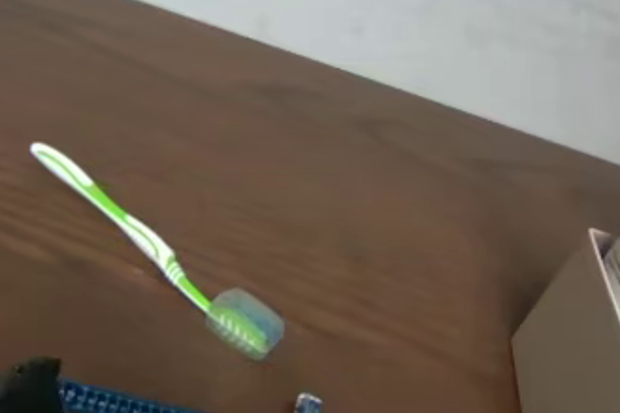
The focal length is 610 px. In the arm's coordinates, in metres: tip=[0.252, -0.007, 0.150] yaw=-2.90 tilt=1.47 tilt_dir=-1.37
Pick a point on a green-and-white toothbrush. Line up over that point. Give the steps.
Green-and-white toothbrush: pixel (245, 323)
Where the gripper would land: below the picture
Error right in the picture ≈ 0.006 m
Error up in the picture ≈ 0.148 m
Picture right, in the arm's axes = (cos(yaw), sin(yaw)) = (cos(-2.90), sin(-2.90)) = (-0.971, -0.239)
Picture up, in the arm's axes = (-sin(yaw), cos(yaw)) = (0.239, -0.971)
Move = error right × picture right + error up × picture up = 0.006 × (-0.971, -0.239) + 0.148 × (0.239, -0.971) = (0.030, -0.145) m
Goal = tip + move = (0.252, -0.007) + (0.030, -0.145) = (0.282, -0.152) m
Length of the move = √(0.030² + (-0.145)²) = 0.148 m
Lined up before the move (within 0.02 m)? 0.148 ≥ 0.02, so no
